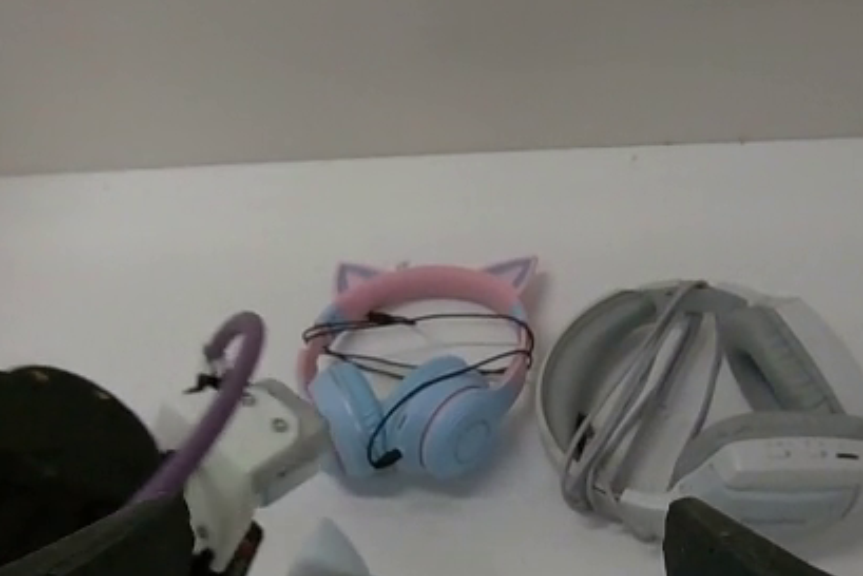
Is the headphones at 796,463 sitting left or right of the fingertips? Right
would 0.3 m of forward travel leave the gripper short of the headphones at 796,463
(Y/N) N
